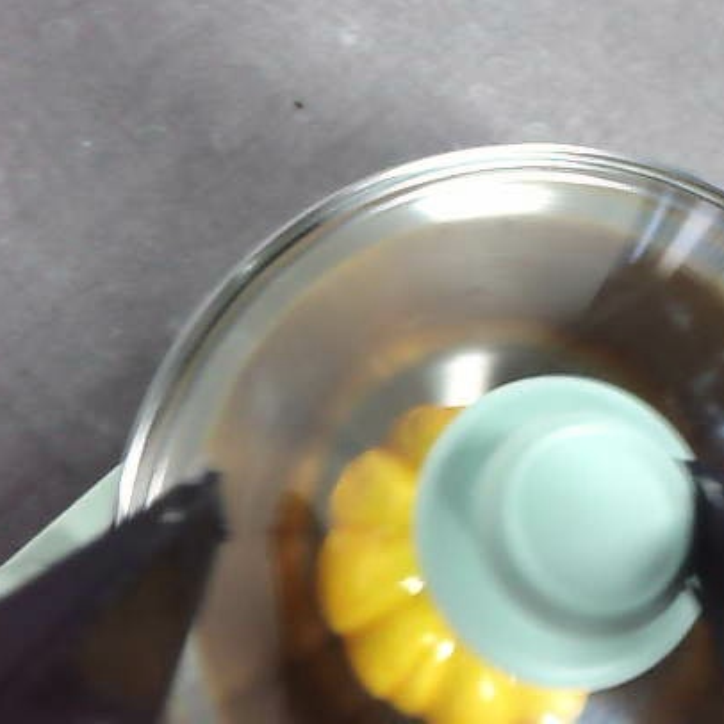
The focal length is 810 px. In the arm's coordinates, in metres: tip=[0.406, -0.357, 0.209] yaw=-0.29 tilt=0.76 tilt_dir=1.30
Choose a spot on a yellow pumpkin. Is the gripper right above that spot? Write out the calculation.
Yellow pumpkin: at (375, 584)
Where the gripper would land: (457, 495)
Error right in the picture: about -0.018 m
Error up in the picture: about -0.009 m
Picture right, in the arm's axes = (cos(yaw), sin(yaw)) = (cos(-0.29), sin(-0.29)) = (0.958, -0.286)
Picture up, in the arm's axes = (-sin(yaw), cos(yaw)) = (0.286, 0.958)
Move = error right * picture right + error up * picture up = -0.018 * (0.958, -0.286) + (-0.009) * (0.286, 0.958) = (-0.020, -0.003) m
New position = tip + move = (0.406, -0.357) + (-0.020, -0.003) = (0.386, -0.360) m
Distance to move = sqrt((-0.020)^2 + (-0.003)^2) = 0.02022 m
Lined up (within 0.02 m)? 0.02022 >= 0.02, so no
